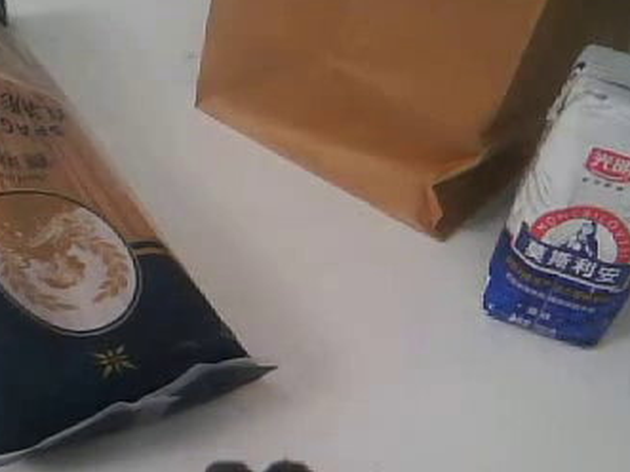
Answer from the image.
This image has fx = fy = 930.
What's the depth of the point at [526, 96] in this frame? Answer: About 40.1 cm.
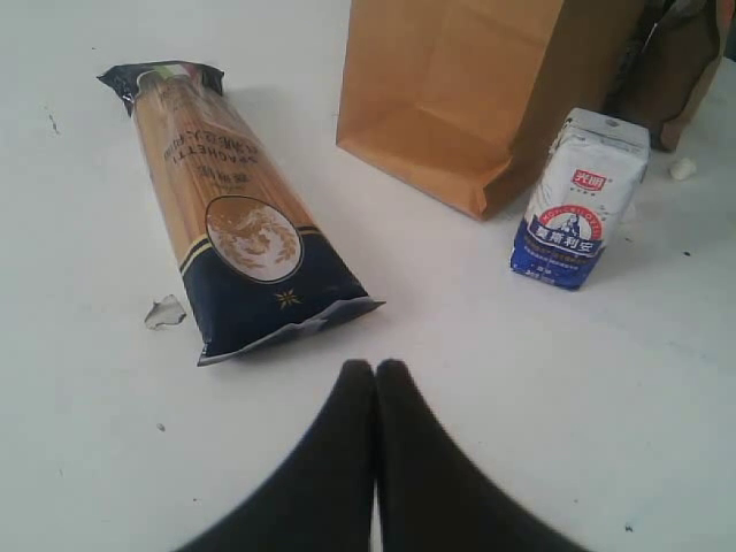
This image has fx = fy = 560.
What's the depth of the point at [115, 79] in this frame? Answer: About 43.5 cm.
